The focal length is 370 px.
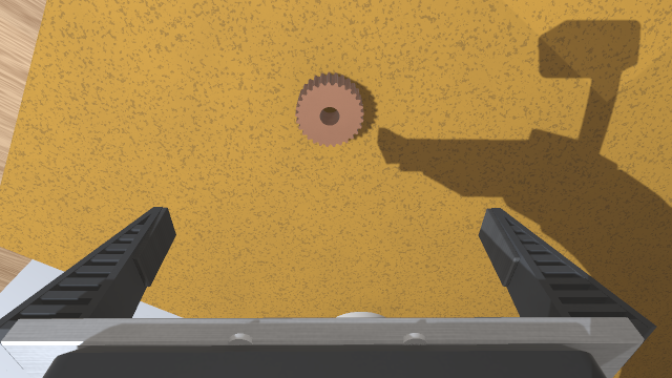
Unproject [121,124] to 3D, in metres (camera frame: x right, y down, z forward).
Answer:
(-0.164, -0.049, 0.280)

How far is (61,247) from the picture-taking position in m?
0.35

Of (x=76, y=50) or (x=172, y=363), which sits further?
(x=76, y=50)

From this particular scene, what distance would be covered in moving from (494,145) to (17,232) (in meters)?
0.43

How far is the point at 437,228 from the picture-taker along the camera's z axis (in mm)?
338

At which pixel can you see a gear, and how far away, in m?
(329, 122), 0.261 m

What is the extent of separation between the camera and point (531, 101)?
27.1 centimetres

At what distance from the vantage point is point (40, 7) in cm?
84.3

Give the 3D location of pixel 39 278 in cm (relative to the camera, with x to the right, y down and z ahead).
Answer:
(-44.1, 13.3, 54.6)

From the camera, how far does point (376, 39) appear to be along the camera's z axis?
24.7cm

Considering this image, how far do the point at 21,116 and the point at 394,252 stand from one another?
32.5 centimetres

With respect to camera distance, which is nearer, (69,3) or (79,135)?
(69,3)

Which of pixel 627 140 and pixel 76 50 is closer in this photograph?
pixel 76 50

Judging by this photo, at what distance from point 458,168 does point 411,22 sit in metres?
0.12

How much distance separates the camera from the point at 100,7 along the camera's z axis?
0.24 metres

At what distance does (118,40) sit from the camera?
24.7cm

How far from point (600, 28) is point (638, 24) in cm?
2.5

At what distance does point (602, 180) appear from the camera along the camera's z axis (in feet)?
1.02
